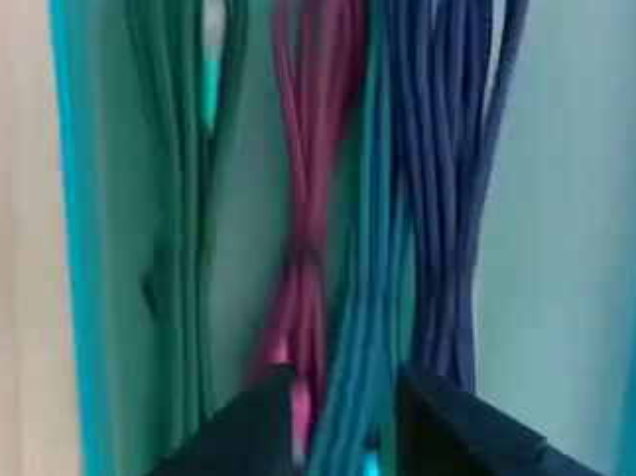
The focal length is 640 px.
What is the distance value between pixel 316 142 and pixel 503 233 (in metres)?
0.083

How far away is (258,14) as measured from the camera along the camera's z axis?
0.167 m

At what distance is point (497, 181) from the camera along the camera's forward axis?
0.201m

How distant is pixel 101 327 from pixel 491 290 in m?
0.121

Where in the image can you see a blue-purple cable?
[455,136]

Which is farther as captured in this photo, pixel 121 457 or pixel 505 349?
pixel 505 349

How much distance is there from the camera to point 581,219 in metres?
0.216

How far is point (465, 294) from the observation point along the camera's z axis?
168mm

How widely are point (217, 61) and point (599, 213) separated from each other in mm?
137

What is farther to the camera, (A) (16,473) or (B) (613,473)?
(B) (613,473)

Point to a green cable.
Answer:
(182, 136)

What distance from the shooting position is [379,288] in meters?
0.165

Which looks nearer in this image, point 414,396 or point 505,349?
point 414,396

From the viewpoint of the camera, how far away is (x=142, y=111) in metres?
0.159

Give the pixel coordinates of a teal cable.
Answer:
[359, 419]

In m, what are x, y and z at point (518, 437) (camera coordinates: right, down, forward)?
(0.024, 0.024, 0.078)

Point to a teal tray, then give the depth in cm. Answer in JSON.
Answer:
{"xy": [65, 215], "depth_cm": 15.8}

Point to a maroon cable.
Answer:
(312, 176)

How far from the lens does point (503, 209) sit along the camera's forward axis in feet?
0.670

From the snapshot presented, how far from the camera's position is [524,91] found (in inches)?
7.82

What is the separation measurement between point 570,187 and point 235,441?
0.561 feet

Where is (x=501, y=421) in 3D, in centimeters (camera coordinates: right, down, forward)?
(2.4, 2.4, 8.3)
